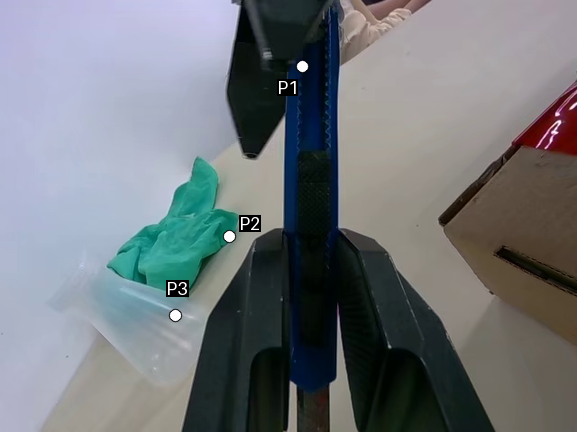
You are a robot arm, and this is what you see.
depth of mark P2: 46.2 cm
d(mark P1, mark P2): 38.4 cm
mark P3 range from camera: 34.2 cm
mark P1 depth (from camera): 9.1 cm
